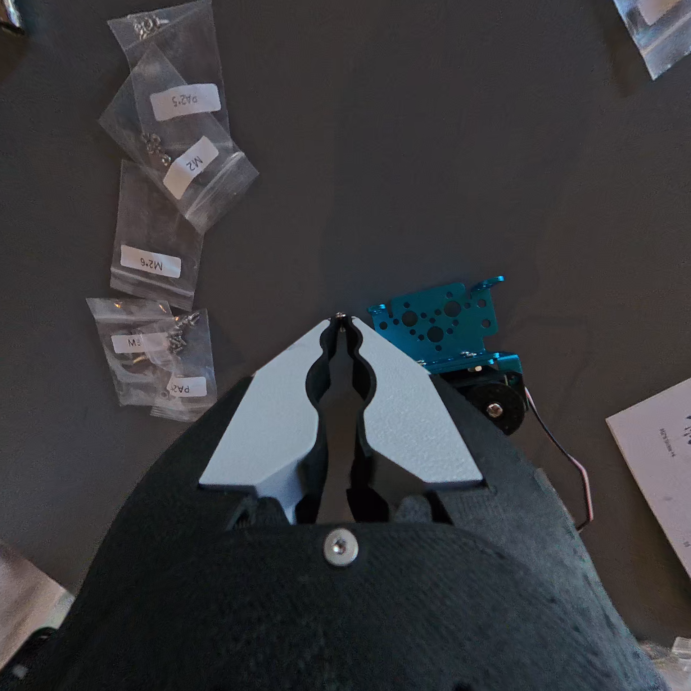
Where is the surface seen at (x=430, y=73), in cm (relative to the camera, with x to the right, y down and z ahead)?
(3.6, -11.4, 12.2)

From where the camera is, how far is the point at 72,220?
0.142m

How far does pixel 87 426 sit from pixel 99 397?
23mm

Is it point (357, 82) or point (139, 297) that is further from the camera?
point (139, 297)

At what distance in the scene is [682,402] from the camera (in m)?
0.163

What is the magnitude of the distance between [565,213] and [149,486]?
18.8 centimetres

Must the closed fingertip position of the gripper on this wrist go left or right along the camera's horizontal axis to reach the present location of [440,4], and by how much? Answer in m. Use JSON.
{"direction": "right", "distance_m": 0.039}

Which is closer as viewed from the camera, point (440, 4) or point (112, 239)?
point (440, 4)

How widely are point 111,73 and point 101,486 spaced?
22.9 cm

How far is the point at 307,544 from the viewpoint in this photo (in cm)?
5.1

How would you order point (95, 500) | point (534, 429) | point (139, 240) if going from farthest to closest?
point (95, 500)
point (534, 429)
point (139, 240)

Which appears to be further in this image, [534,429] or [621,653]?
[534,429]

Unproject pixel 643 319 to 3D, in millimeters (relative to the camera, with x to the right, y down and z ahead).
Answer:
(154, -13, 150)

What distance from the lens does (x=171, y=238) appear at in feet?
0.471

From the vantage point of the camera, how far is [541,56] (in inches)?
4.69

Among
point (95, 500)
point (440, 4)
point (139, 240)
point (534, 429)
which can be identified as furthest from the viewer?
point (95, 500)

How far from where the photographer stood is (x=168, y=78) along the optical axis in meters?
0.123

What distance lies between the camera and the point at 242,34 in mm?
119

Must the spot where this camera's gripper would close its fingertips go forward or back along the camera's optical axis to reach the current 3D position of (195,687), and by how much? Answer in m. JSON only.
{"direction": "back", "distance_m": 0.116}

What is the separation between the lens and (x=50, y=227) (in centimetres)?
14.4

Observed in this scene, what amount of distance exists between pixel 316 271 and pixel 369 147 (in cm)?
6.0

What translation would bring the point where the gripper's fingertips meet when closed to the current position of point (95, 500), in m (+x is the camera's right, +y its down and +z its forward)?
(-0.167, 0.117, 0.042)

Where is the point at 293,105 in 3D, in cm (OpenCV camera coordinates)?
(-2.3, -10.5, 12.6)

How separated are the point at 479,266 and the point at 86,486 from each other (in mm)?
276

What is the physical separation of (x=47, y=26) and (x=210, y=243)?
10.1 centimetres

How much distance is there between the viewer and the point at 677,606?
209 mm

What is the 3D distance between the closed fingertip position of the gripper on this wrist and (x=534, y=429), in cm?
13.1
